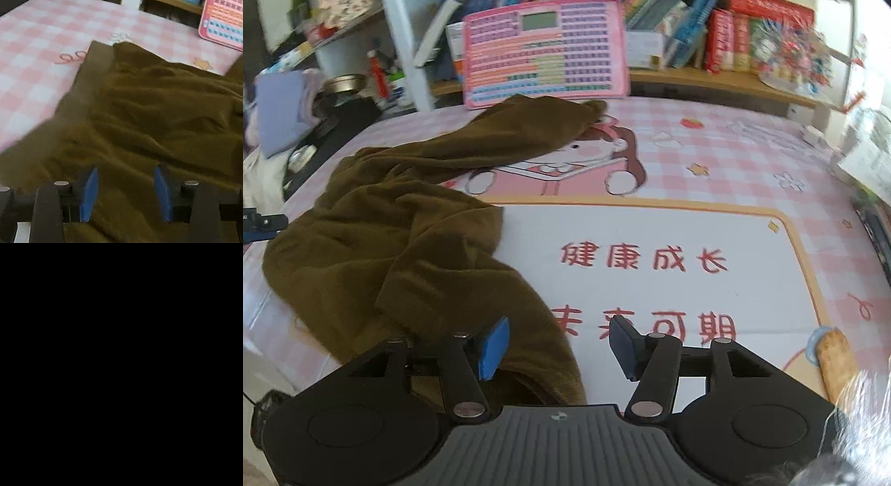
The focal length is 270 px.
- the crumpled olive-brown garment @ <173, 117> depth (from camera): 24.2cm
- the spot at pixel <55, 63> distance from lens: 34.2cm
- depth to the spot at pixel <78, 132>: 22.3cm
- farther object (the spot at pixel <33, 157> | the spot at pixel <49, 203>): the spot at pixel <33, 157>
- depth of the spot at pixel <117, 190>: 18.8cm
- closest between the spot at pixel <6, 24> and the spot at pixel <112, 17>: the spot at pixel <6, 24>
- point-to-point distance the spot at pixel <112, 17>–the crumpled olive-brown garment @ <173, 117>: 31.4cm
